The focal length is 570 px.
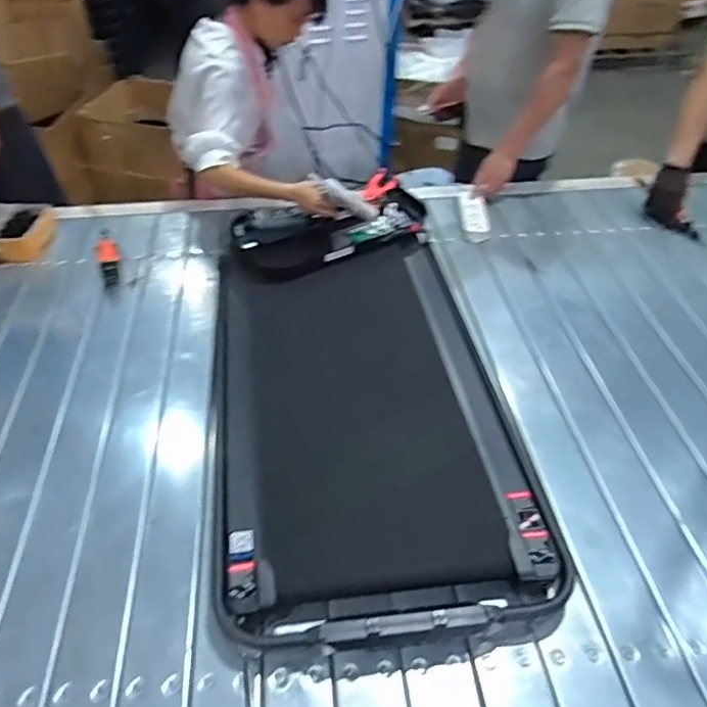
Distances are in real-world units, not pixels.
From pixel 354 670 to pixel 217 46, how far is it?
136.6cm

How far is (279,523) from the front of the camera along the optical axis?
1.011 m

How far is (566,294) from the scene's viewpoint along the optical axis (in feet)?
4.905

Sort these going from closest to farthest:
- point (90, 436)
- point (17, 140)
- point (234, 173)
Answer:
point (90, 436)
point (234, 173)
point (17, 140)

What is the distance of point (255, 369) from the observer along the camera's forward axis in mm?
1178

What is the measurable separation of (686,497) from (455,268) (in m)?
0.749

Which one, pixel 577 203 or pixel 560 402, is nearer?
pixel 560 402

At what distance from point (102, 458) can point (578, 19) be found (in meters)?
1.676

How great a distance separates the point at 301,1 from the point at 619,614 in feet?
4.636

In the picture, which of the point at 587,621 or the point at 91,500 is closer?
the point at 587,621

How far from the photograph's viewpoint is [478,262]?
1.567m

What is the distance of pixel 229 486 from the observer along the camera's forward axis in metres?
0.979

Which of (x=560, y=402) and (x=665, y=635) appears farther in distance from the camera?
(x=560, y=402)

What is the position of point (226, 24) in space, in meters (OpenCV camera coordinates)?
(-0.319, -0.821, 1.367)

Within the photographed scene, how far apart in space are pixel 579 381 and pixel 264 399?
0.678 metres

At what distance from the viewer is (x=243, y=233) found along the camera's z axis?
4.814 ft

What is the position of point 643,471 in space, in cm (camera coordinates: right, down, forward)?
(53.1, 21.7, 110.3)

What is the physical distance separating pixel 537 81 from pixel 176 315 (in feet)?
4.195

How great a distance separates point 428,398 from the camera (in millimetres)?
1123

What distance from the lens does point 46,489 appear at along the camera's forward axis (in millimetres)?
1044

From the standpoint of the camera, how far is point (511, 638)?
89.7 centimetres

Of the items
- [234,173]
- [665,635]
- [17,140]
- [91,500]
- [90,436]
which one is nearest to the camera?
[665,635]

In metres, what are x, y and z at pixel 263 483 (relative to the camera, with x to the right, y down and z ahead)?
(-0.167, 0.235, 1.022)
